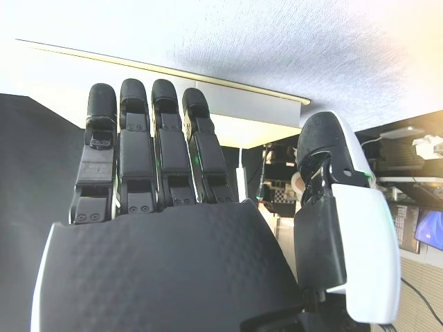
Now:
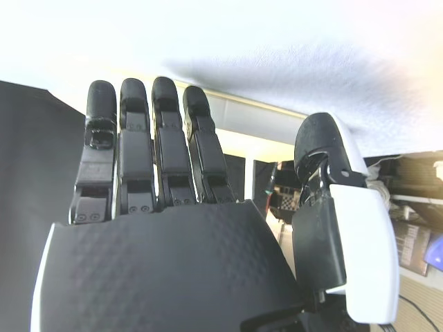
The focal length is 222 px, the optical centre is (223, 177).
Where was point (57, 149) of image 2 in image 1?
[41, 159]
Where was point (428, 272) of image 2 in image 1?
[420, 249]
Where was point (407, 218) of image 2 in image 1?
[396, 199]
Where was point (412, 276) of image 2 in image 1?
[406, 254]
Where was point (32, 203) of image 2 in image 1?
[20, 213]
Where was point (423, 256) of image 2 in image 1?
[414, 234]
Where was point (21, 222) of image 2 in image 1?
[10, 233]
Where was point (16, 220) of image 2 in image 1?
[6, 232]
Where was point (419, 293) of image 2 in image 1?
[414, 270]
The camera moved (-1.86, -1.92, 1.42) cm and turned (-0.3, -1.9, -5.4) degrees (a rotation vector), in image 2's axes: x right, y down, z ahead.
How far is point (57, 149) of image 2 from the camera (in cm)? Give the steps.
Same point in image 1: (41, 159)
Lens distortion: too large to triangulate
Depth by eye: about 46.1 cm
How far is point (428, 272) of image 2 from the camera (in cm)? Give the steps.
Same point in image 1: (420, 249)
Lens distortion: too large to triangulate
Depth by eye: about 139.8 cm
